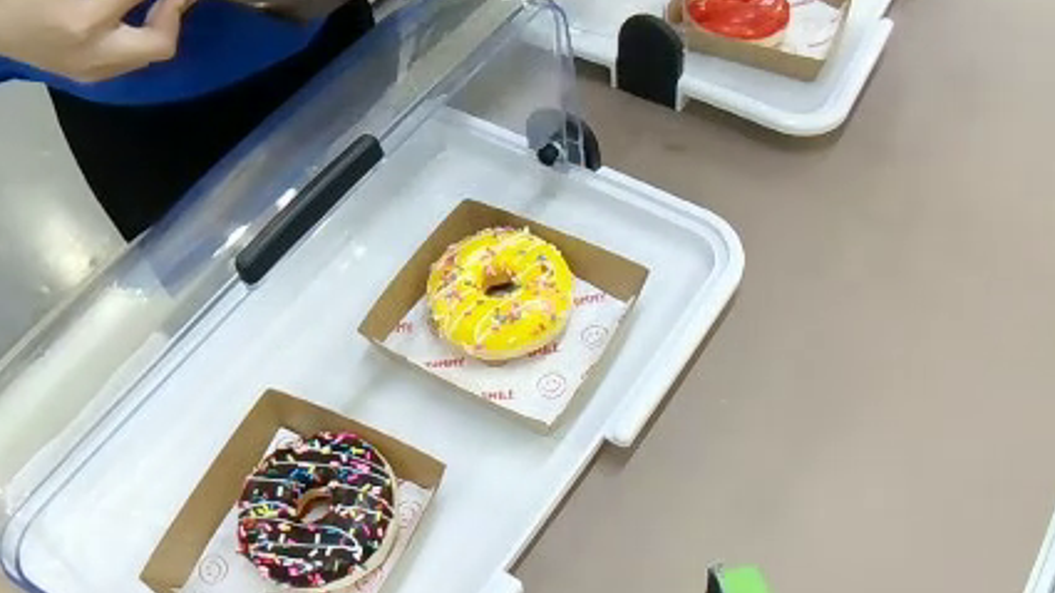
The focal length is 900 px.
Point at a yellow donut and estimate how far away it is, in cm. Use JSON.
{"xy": [502, 284], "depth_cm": 57.4}
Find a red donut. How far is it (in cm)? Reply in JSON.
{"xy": [733, 3], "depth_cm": 68.6}
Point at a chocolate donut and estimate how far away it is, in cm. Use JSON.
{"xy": [336, 470], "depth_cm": 50.1}
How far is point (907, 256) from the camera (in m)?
0.566
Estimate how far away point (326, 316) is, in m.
0.608
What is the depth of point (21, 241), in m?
2.073
